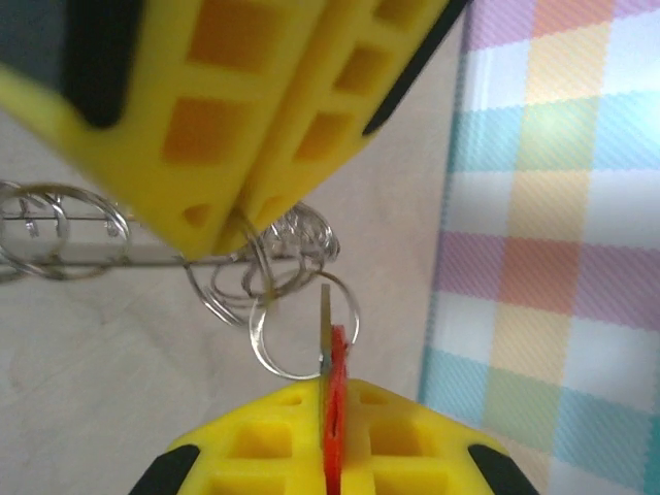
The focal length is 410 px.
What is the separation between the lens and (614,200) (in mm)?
462

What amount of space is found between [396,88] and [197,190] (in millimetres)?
37

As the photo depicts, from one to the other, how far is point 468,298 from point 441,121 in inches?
9.69

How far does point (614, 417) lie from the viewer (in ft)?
1.487

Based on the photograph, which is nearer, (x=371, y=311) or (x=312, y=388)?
(x=312, y=388)

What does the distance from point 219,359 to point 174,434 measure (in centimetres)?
6.3

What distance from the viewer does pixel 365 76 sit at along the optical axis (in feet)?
0.201

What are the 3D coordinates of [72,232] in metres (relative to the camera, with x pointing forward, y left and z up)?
(0.244, 0.153, 0.010)

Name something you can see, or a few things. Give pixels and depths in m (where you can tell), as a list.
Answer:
- small split ring (256, 335)
- key (331, 428): 0.061 m

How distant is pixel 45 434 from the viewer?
0.805 ft

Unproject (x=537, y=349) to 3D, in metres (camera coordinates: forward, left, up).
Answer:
(0.507, -0.268, -0.126)

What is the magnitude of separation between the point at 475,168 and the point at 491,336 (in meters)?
0.233

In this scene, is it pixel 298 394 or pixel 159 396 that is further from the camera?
pixel 159 396

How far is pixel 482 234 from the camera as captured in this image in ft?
1.836

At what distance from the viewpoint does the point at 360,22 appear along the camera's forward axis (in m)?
0.050

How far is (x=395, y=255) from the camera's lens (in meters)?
0.494

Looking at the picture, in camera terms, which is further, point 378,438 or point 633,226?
point 633,226

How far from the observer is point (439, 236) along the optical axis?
60.0cm
